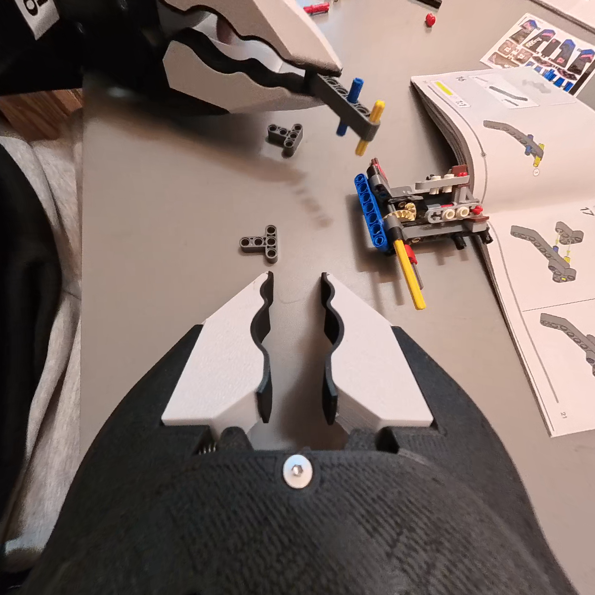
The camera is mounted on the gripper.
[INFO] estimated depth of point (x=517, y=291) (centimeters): 15.3
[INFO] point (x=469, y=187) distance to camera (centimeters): 16.2
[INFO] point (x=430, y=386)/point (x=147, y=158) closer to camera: point (x=430, y=386)
